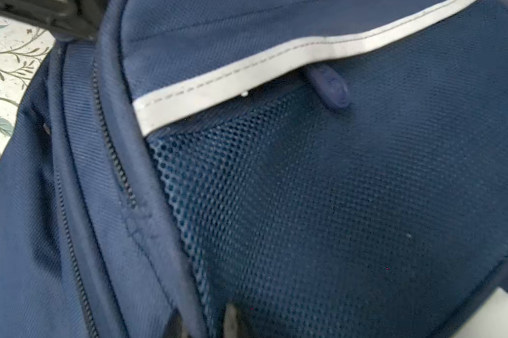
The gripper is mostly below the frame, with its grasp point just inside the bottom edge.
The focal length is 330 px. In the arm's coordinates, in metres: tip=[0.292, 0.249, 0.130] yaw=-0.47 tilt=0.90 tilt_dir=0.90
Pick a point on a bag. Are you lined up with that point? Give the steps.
Bag: at (317, 144)
Going straight down, the gripper lands at: (160, 306)
Gap right in the image: about 0.037 m
Gap up in the image: about 0.051 m
Image right, in the arm's axes = (cos(yaw), sin(yaw)) = (cos(-0.47), sin(-0.47)) = (0.892, -0.453)
Image up, in the arm's axes = (-sin(yaw), cos(yaw)) = (0.453, 0.892)
Move = gap right * image right + gap up * image up = 0.037 * (0.892, -0.453) + 0.051 * (0.453, 0.892) = (0.056, 0.029) m
Target = tip + move = (0.292, 0.249) + (0.056, 0.029) = (0.348, 0.278) m
Distance to move = sqrt(0.056^2 + 0.029^2) = 0.063 m
Lined up (within 0.02 m)? 0.063 >= 0.02, so no
